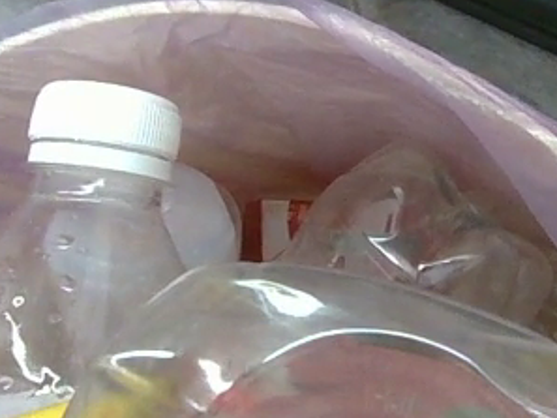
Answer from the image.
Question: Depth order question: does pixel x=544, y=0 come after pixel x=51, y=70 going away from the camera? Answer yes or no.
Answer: Yes.

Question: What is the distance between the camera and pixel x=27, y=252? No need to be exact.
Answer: About 156 millimetres.

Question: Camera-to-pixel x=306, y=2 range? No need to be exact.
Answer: About 136 millimetres.

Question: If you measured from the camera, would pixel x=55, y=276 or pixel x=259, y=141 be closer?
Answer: Pixel x=55, y=276.

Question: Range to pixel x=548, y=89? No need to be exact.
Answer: About 405 millimetres.

